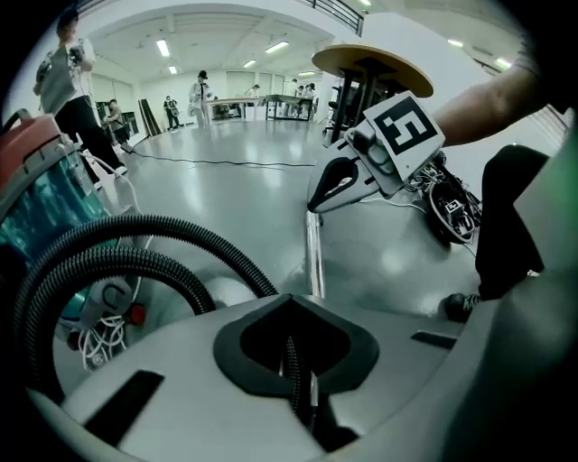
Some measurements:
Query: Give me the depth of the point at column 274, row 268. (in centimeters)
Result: 30.8 centimeters
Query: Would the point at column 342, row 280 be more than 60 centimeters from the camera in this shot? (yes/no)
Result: no
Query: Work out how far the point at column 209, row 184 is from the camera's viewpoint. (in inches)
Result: 21.0 inches
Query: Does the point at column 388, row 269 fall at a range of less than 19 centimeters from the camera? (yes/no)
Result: no
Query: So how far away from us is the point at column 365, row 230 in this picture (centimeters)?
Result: 42.1 centimeters
